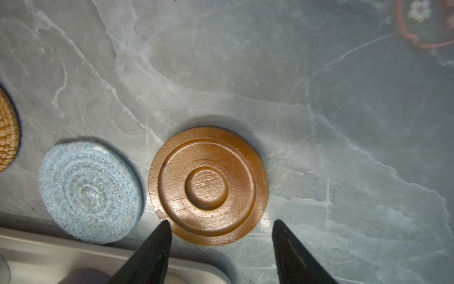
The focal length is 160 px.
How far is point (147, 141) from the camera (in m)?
0.152
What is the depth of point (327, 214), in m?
0.151
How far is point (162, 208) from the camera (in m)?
0.157
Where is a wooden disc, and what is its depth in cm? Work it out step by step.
Pixel: (208, 181)
Edge pixels: (166, 142), (251, 229)
Apparent size = √((251 − 166)² + (229 − 142)²) = 122 px
Physical size ≈ 11.0 cm
Depth = focal length × physical size / apparent size = 160 × 11.0 / 122 = 14.4 cm
